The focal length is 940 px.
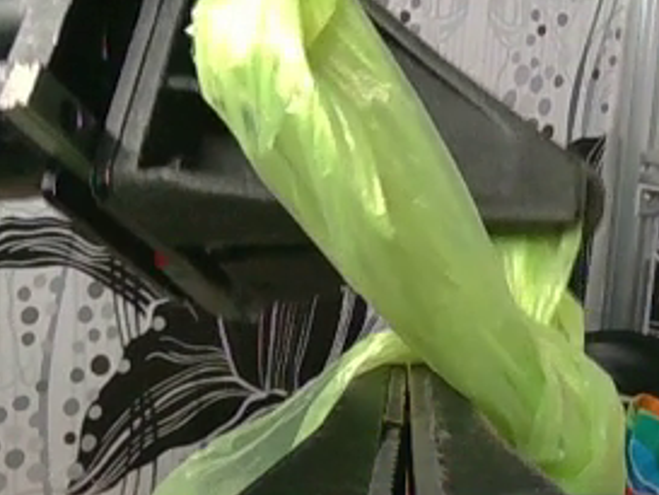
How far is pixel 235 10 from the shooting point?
127mm

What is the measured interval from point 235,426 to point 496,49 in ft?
1.280

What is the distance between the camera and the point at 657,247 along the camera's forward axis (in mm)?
876

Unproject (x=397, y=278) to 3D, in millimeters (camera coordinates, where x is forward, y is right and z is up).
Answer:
(119, 9, -4)

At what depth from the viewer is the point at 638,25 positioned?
855 millimetres

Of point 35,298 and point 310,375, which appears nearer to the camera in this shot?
point 35,298

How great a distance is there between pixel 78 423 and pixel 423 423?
0.660 meters

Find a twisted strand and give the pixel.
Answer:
[382,194]

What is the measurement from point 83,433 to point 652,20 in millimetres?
611

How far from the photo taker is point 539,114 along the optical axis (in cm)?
84.5

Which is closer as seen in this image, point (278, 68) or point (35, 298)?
point (278, 68)

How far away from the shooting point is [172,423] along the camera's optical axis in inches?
29.90

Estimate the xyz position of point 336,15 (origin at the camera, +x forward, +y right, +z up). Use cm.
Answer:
(12.7, 0.1, 3.1)

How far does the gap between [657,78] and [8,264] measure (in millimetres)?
584

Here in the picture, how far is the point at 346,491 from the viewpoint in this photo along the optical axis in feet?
0.289

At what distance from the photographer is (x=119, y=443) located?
74.3cm

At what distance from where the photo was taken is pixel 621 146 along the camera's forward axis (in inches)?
34.63
